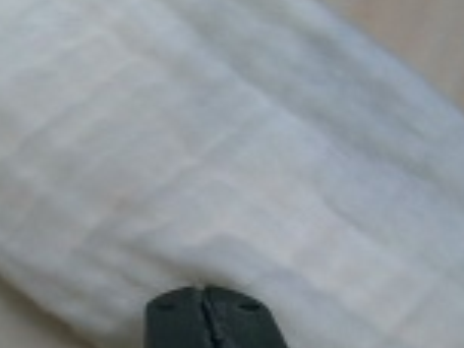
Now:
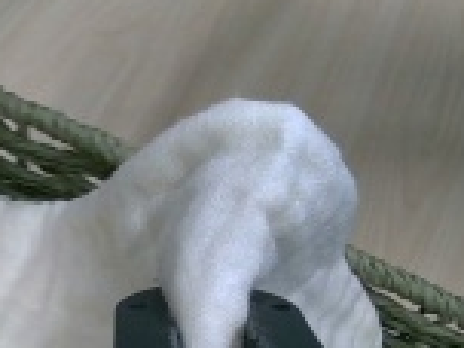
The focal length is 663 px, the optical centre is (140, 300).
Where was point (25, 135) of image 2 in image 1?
out of view
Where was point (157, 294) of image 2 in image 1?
moved
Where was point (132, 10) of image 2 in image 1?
out of view
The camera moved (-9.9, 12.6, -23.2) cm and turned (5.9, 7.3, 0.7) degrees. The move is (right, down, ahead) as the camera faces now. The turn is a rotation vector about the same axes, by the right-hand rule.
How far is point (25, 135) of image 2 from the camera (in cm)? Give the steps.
In image 1: out of view, so can't triangulate
Estimated depth ~ 16.6 cm
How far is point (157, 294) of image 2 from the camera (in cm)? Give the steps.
In image 1: it moved, so can't triangulate
Estimated depth ~ 11.6 cm
